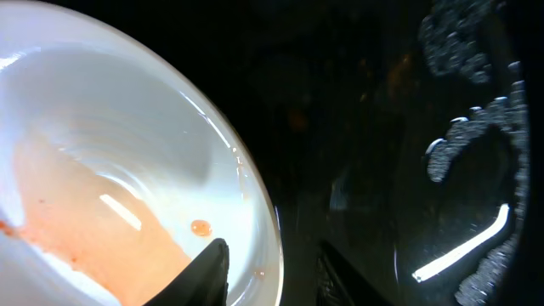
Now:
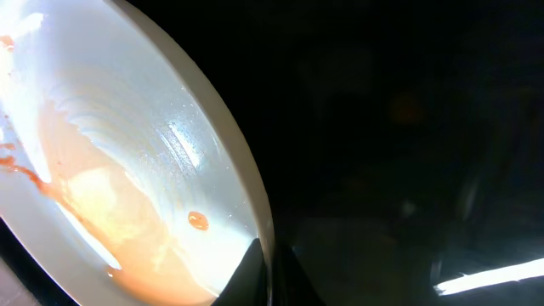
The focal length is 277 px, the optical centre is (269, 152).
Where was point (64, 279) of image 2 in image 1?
out of view
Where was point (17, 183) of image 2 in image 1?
out of view
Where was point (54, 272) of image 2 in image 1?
out of view
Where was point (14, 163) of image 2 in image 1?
out of view
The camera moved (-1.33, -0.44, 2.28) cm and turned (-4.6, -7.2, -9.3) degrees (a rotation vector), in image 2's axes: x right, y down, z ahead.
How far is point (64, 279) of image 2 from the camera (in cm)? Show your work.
In image 1: out of view, so can't triangulate
Depth by eye ≈ 15.7 cm
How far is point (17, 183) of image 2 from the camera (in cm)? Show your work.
In image 1: out of view, so can't triangulate
Depth by eye ≈ 15.1 cm
